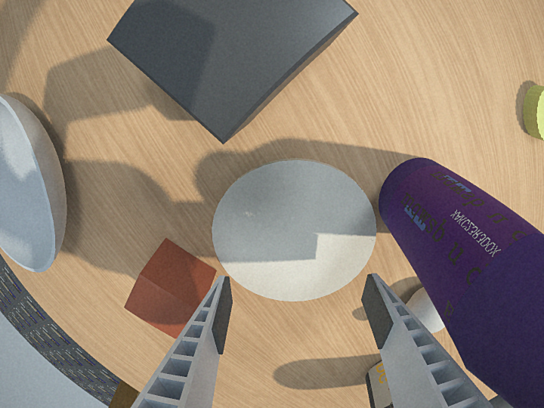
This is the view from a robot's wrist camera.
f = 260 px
what depth is the bowl near <26, 189> at
Use cm.
13.7 centimetres
Is the bottle near <474, 273> nearer to the camera than the cube near <170, 289>, or the other way round?
the bottle
If you measured from the camera, how much farther would the spot at <241, 329> be than the coaster near <294, 230>? Use cm.
4.4 centimetres
Measure the cube near <170, 289> to the bottle near <474, 273>, straight line. Use cm.
13.0 centimetres
Estimate how far from the lens the spot at <344, 75> is. Use cm.
10.5 centimetres
distance camera the spot at <78, 172>
Use cm.
13.3 centimetres
